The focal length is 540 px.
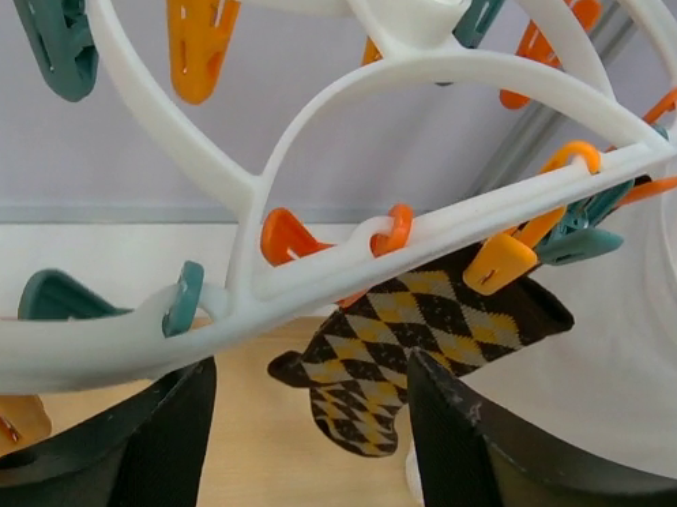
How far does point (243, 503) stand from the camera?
500mm

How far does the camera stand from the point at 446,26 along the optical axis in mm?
131

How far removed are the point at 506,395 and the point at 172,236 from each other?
0.421 metres

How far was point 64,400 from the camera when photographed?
512 mm

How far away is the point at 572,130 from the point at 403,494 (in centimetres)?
44.4

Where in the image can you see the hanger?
[338, 82]

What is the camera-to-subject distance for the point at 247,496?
0.505 m

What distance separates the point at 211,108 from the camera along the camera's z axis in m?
0.558

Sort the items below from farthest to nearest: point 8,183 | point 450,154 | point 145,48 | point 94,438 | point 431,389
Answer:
point 450,154, point 8,183, point 145,48, point 431,389, point 94,438

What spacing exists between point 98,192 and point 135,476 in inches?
24.58

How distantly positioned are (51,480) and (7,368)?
0.026 metres

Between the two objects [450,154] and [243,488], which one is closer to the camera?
[243,488]

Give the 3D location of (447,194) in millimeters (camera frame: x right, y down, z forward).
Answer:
(154, -83, 765)

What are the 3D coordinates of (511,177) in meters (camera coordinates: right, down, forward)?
(0.226, -0.098, 0.710)

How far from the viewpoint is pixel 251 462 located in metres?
0.523

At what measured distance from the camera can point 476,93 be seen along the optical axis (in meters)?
0.608

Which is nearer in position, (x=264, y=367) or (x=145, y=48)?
(x=145, y=48)

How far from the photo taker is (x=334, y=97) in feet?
0.400
